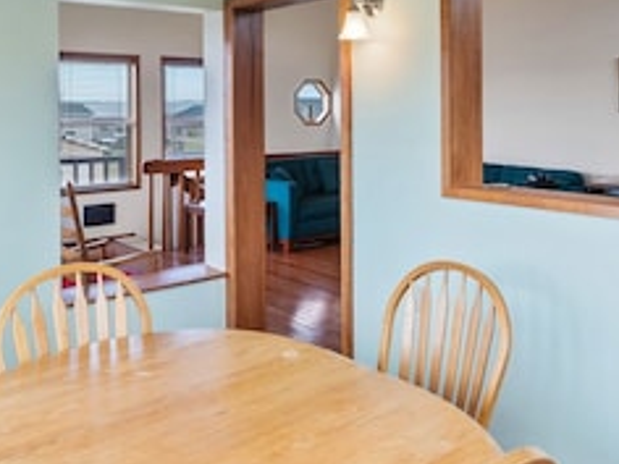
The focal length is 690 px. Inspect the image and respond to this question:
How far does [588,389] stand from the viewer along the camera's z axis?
2330 mm

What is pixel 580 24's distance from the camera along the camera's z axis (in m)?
5.55

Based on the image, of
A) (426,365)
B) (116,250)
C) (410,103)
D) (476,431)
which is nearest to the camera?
(476,431)

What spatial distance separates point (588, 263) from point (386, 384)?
84 cm

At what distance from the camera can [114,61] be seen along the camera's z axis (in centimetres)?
682

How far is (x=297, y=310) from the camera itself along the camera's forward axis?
5295mm

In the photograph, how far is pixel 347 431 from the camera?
166 centimetres

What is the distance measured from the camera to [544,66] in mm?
5939

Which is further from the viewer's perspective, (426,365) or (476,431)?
(426,365)

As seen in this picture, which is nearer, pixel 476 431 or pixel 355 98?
pixel 476 431

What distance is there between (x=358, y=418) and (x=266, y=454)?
0.25 m

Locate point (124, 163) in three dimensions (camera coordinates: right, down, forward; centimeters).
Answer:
(-182, -74, 706)

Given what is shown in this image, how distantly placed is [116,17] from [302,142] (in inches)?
102

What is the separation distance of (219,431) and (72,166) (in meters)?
5.70

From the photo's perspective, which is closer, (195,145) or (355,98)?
(355,98)

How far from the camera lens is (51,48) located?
3.20m

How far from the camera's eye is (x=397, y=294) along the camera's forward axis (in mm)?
2153

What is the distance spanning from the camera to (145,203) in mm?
7118

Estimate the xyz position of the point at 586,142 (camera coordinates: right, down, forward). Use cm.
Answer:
(235, -77, 567)

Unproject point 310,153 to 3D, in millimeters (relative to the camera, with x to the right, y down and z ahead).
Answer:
(43, -980, 8193)

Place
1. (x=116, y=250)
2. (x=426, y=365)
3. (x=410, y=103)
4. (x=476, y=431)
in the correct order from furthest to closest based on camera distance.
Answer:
(x=116, y=250) → (x=410, y=103) → (x=426, y=365) → (x=476, y=431)

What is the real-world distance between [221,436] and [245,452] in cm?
9

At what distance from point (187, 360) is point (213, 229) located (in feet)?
6.42
